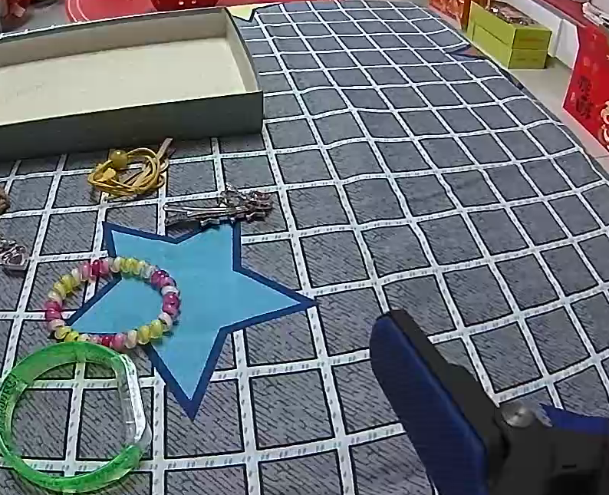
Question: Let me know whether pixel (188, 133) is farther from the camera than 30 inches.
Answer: nope

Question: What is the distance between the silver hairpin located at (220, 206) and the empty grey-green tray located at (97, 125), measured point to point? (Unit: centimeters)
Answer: roughly 11.7 centimeters

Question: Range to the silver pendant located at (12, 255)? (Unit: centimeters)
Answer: roughly 24.3 centimeters

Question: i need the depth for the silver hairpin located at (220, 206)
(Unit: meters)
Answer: roughly 0.288 meters

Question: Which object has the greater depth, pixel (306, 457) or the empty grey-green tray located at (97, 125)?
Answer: the empty grey-green tray located at (97, 125)

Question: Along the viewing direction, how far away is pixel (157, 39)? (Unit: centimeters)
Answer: roughly 46.1 centimeters

